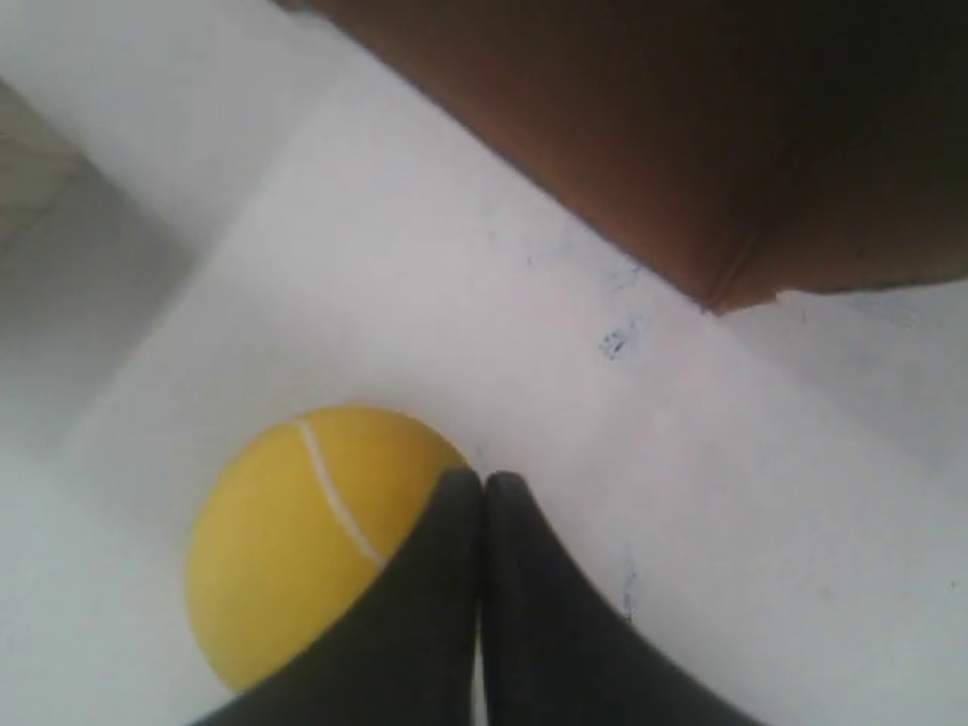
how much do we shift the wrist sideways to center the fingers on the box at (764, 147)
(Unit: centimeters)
7.9 centimeters right
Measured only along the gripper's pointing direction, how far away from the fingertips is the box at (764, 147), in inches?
roughly 4.2 inches
